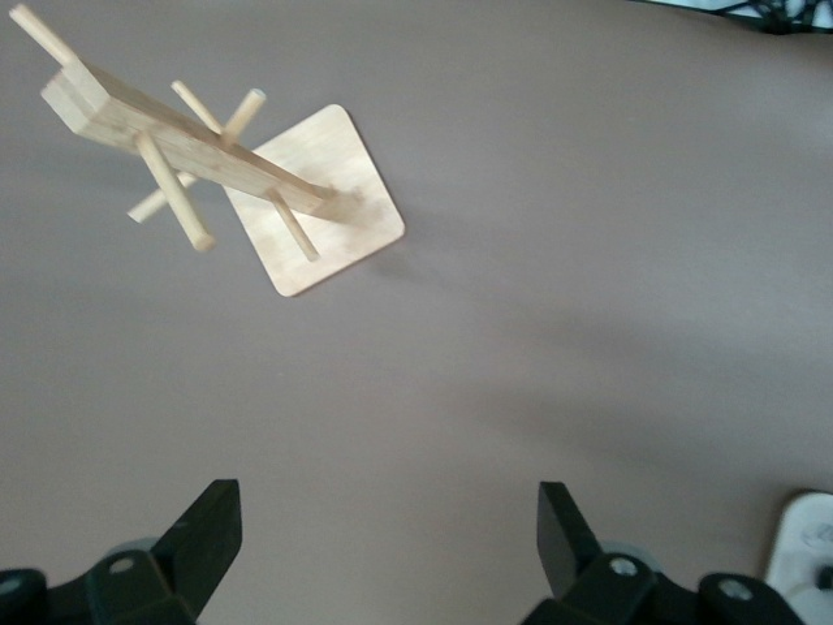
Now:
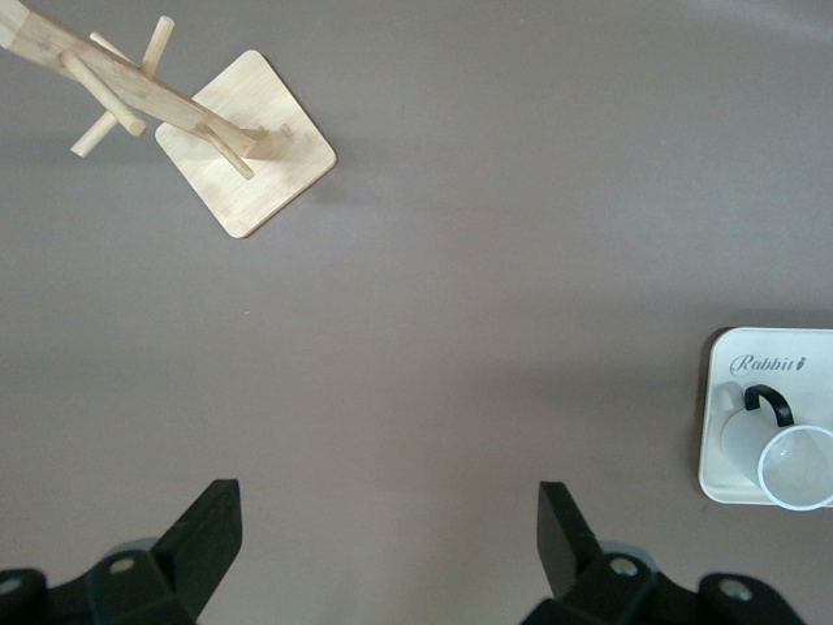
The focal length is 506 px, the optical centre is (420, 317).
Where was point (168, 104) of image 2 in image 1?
[241, 173]
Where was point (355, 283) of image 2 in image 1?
[402, 365]
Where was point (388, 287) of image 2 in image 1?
[436, 375]
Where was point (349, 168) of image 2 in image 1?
[416, 242]
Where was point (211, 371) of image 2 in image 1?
[233, 429]
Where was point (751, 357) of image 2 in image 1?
out of view
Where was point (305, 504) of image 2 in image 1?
[305, 588]
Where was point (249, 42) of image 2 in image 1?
[335, 95]
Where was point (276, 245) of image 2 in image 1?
[325, 310]
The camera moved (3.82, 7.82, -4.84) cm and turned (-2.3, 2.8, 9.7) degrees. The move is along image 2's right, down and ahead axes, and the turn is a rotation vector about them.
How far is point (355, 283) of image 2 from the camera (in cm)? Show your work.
In image 1: (402, 365)
Lens distortion: small
With the camera's turn undone = (402, 365) rotated by (2.3, -2.8, -9.7) degrees = (384, 349)
Shift in y = 349 - 283 = 66 px
Pixels from centre = 349 - 317 = 32 px
Depth = (focal length × move down - pixels from centre × move ahead) / shift = (506 × 7.82 - 32 × (-4.84)) / 66 = (3956.92 - (-154.88)) / 66 = 4111.8 / 66 = 62.3 cm
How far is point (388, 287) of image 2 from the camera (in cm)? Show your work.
In image 1: (436, 375)
Lens distortion: small
With the camera's turn undone = (436, 375) rotated by (2.3, -2.8, -9.7) degrees = (419, 353)
Shift in y = 353 - 287 = 66 px
Pixels from centre = 353 - 317 = 36 px
Depth = (focal length × move down - pixels from centre × move ahead) / shift = (506 × 7.82 - 36 × (-4.84)) / 66 = (3956.92 - (-174.24)) / 66 = 4131.16 / 66 = 62.6 cm
